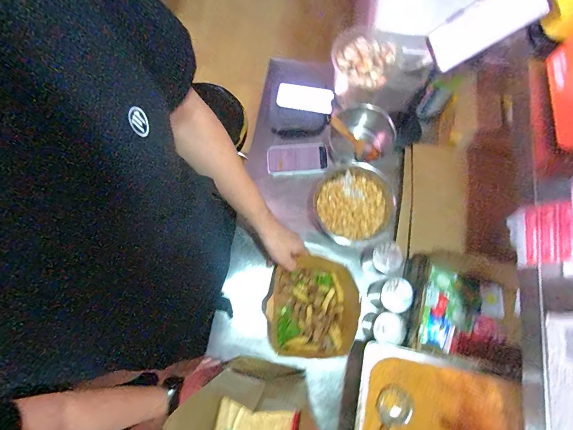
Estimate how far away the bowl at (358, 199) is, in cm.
74.3
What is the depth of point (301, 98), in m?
0.838
